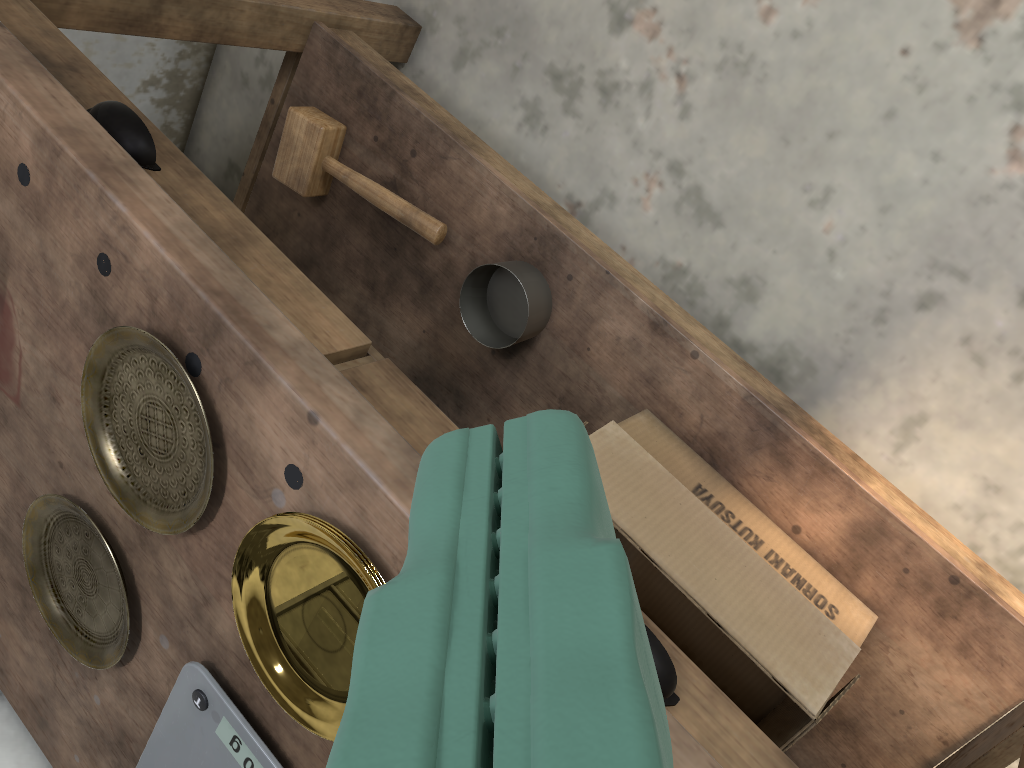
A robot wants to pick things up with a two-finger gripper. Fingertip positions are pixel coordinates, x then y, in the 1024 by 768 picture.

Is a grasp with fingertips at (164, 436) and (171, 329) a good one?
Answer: Yes

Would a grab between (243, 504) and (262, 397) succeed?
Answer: No

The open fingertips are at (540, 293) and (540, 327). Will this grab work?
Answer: No

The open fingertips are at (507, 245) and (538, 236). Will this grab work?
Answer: No

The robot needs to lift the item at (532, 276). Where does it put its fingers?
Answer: [[525, 307], [556, 297]]

